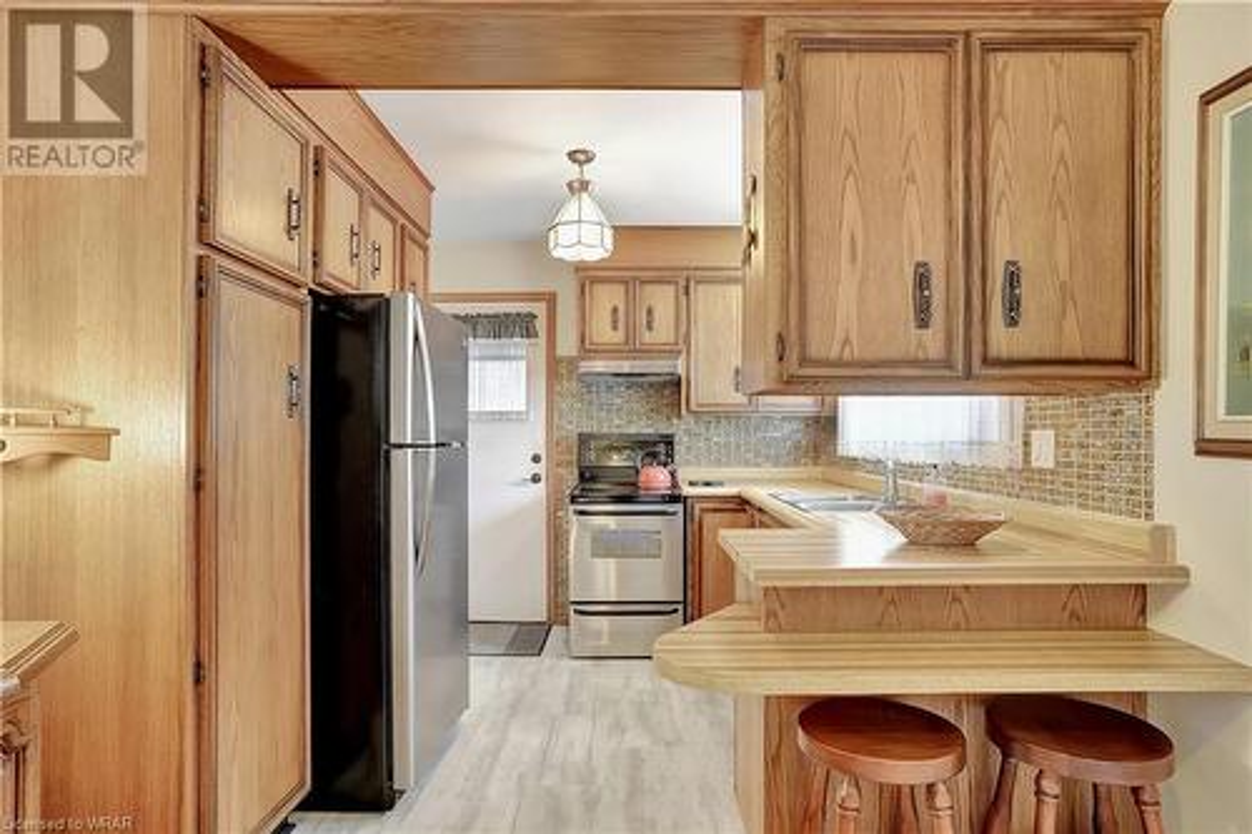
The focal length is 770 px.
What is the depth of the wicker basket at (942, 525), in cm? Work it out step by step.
Endpoints: (879, 516), (1006, 520)
True size ≈ 33.0 cm
Size in pixels = √((1006 - 879)² + (520 - 516)²) = 127 px
Depth = focal length × true size / size in pixels = 770 × 33.0 / 127 = 200.1 cm
